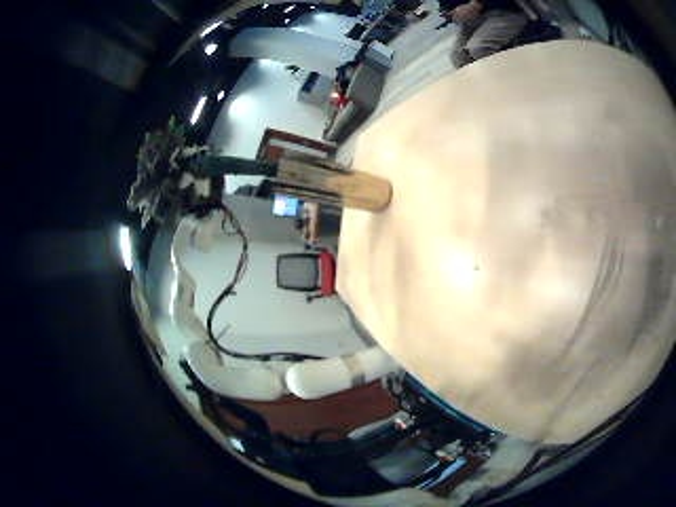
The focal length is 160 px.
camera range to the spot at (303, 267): 5.3 ft.
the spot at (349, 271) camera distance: 1.9 ft.
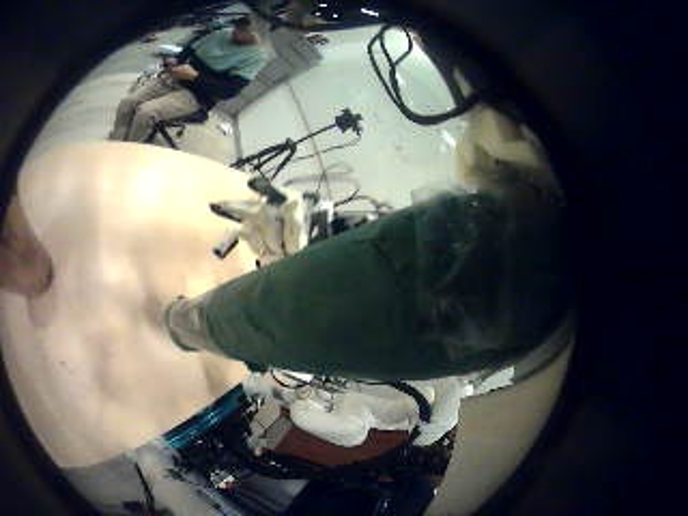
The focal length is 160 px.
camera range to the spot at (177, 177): 1.2 ft.
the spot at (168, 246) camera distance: 1.1 ft.
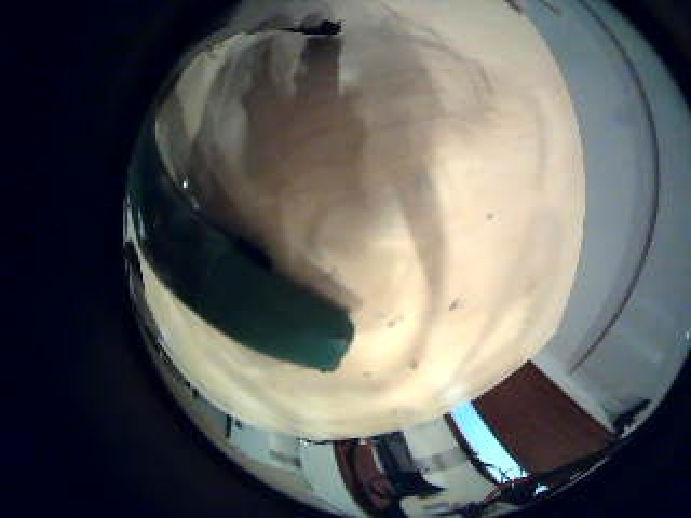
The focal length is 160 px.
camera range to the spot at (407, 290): 0.3 ft.
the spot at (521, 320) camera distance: 0.5 ft.
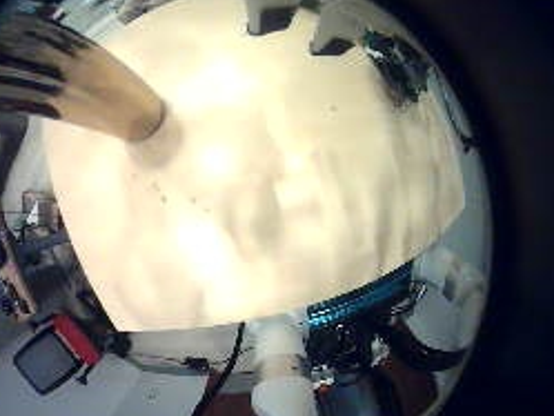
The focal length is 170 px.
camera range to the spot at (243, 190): 0.9 ft.
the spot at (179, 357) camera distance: 3.2 ft.
